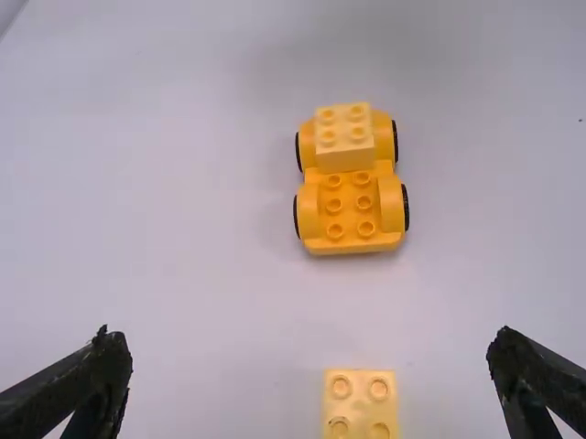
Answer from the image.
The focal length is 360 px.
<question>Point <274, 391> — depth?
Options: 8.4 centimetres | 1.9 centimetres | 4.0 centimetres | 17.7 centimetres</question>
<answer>17.7 centimetres</answer>
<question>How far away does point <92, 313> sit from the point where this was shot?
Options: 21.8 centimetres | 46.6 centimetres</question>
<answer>21.8 centimetres</answer>
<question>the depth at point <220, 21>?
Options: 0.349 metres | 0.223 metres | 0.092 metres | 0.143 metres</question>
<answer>0.349 metres</answer>
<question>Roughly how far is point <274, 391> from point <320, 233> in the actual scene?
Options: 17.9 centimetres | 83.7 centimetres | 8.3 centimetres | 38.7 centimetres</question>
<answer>8.3 centimetres</answer>
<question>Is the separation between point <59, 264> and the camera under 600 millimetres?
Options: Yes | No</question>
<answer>Yes</answer>
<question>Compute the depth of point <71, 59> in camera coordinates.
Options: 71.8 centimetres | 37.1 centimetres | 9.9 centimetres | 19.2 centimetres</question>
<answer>37.1 centimetres</answer>
